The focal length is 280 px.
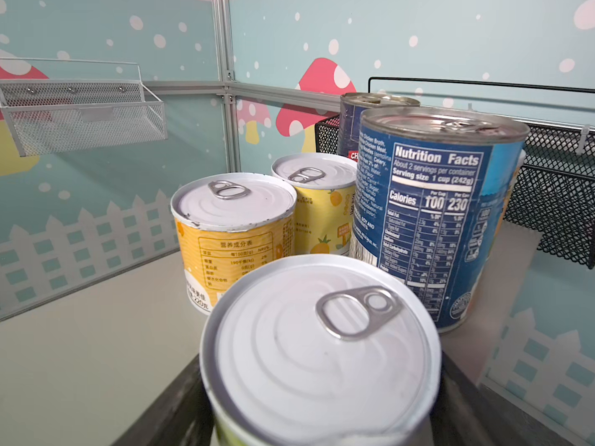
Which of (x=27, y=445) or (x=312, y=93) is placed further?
(x=312, y=93)

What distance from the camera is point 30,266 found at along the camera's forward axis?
730mm

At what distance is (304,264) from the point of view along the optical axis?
121 millimetres

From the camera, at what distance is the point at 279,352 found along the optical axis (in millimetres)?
86

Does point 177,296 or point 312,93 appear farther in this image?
point 312,93

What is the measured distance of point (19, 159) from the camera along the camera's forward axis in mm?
648

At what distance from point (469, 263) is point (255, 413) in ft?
0.404

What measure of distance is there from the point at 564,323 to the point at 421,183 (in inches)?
19.42

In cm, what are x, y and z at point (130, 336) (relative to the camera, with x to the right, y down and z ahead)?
(-9.2, 5.9, 17.0)

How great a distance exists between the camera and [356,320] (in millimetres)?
95

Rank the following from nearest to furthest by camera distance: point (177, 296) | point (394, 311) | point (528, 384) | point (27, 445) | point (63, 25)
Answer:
point (394, 311) → point (27, 445) → point (177, 296) → point (528, 384) → point (63, 25)

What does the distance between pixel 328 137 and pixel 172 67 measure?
1.904ft

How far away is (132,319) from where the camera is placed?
0.180 meters

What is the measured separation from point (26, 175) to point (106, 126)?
0.231m

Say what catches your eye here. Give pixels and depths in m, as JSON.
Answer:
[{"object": "green can", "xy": [318, 352], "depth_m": 0.085}]

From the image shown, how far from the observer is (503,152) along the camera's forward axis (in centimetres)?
11.3

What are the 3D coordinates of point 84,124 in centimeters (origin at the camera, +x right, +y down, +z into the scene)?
(-40.2, -17.8, 56.7)

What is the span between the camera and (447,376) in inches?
3.06
